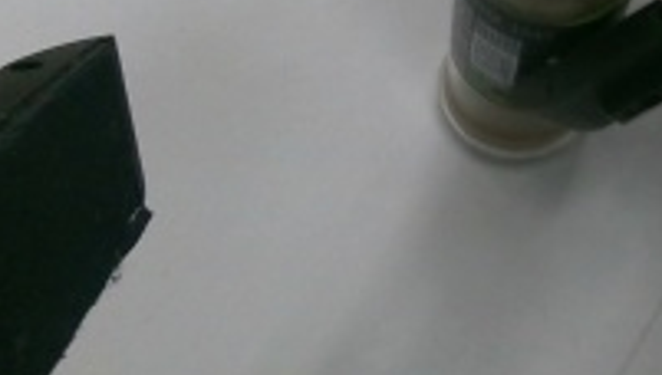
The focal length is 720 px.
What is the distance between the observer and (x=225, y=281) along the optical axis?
0.181 metres

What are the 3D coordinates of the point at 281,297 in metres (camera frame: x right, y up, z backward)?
(-0.011, -0.026, -0.177)

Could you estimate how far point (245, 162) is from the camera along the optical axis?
0.634 ft

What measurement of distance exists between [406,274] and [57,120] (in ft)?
0.370

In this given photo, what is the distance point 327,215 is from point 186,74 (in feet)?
0.195

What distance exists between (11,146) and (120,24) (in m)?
0.154

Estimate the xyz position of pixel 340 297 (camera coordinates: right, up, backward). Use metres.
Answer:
(0.003, -0.026, -0.176)

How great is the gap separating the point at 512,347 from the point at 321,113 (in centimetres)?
7.9

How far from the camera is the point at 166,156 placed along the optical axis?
7.75 inches

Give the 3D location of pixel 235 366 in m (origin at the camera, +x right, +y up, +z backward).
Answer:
(-0.021, -0.041, -0.172)

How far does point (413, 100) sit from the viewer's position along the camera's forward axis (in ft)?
0.641

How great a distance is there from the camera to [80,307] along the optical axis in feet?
0.272

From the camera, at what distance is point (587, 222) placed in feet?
0.576

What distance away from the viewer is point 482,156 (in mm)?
186

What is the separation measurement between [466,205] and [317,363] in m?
0.052

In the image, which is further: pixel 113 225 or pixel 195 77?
pixel 195 77

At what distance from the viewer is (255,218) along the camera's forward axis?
187 millimetres

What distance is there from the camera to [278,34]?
20.9 centimetres

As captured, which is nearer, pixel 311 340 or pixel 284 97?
pixel 311 340

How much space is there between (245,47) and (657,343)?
0.135 meters

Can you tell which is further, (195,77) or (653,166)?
(195,77)

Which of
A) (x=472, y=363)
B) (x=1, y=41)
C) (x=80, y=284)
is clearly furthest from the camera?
(x=1, y=41)

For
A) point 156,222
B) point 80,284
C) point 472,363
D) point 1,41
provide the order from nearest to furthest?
1. point 80,284
2. point 472,363
3. point 156,222
4. point 1,41
